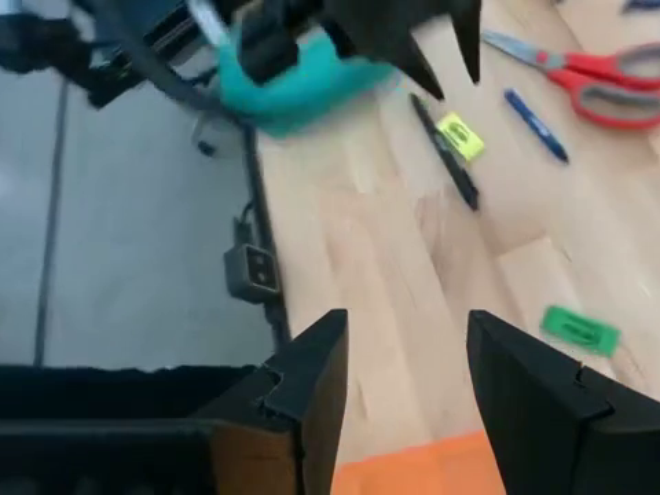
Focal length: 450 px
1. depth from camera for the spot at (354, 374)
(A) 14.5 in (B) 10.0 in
A
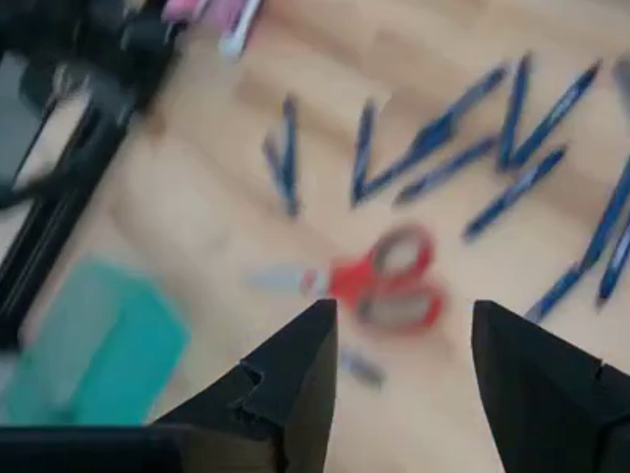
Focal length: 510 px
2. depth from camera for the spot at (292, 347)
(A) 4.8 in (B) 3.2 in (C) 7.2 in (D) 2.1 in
B
